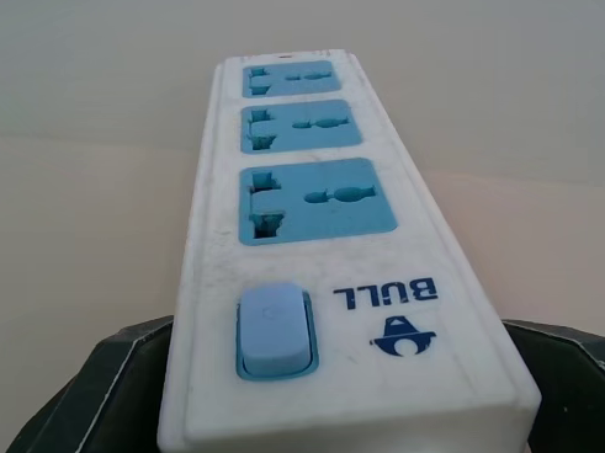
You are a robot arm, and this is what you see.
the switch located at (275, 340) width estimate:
1.1cm
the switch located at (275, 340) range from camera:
7.3cm
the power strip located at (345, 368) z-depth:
7.2cm
